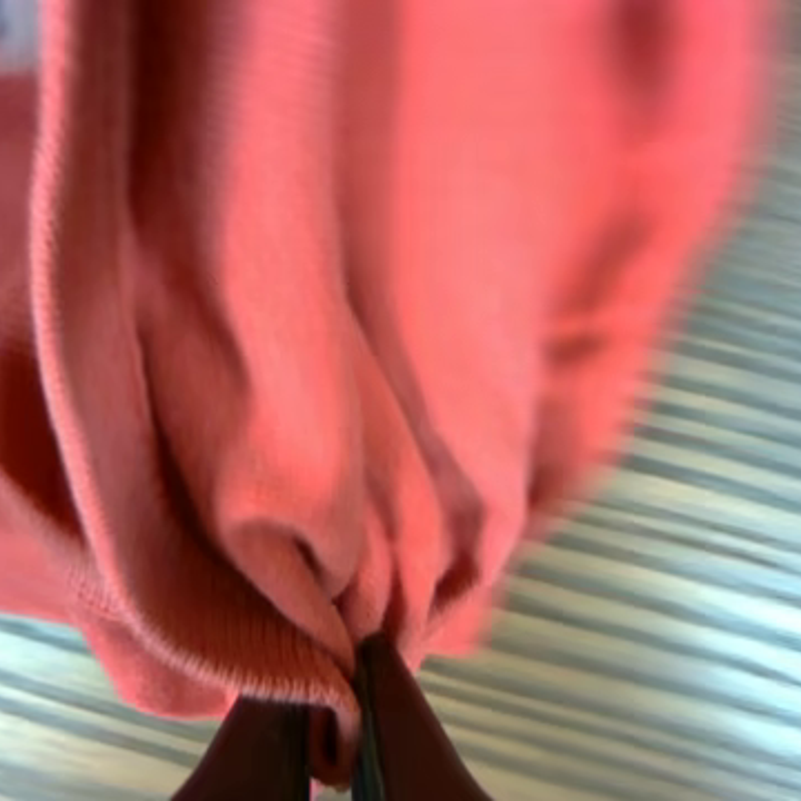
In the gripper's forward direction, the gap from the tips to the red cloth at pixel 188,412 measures 0.038 meters.
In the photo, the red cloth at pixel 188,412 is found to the left of the gripper.
